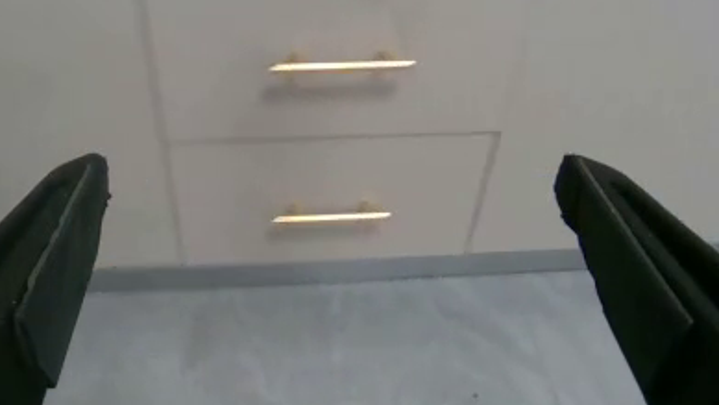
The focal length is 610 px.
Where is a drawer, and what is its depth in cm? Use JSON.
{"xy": [427, 8], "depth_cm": 57.0}
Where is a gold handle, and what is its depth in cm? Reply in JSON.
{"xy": [365, 213], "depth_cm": 71.4}
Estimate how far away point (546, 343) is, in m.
0.803
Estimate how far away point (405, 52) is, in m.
0.598
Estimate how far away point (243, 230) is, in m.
0.736
